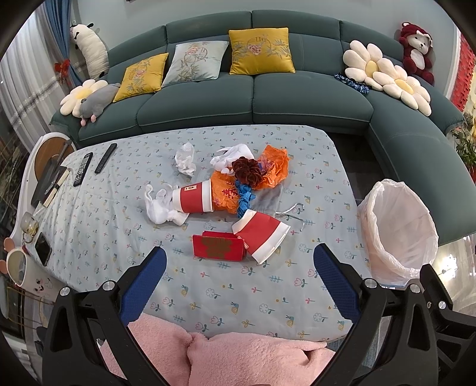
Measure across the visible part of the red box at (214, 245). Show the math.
True span ≈ 9.3 cm
Edges: (192, 244), (245, 248)
Span in the image = √((245 - 192)² + (248 - 244)²) = 53 px
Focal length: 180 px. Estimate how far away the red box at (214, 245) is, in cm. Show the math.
Distance from the camera = focal length · true span / span in the image = 180 · 9.3 / 53 = 31.6 cm
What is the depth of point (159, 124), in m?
0.942
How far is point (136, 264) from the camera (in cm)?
32.4
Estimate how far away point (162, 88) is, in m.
1.062
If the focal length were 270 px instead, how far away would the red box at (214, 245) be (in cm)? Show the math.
Distance from the camera = focal length · true span / span in the image = 270 · 9.3 / 53 = 47.4 cm
